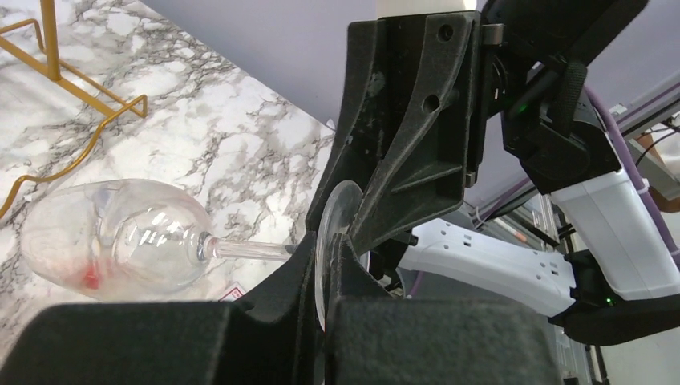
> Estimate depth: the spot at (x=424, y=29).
About 17.4 cm.
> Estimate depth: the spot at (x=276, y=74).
About 65.8 cm.
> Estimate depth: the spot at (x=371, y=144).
About 19.2 cm.
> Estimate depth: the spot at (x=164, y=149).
About 46.3 cm.
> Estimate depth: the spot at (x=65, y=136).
About 40.6 cm.
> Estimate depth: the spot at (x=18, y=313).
About 30.8 cm.
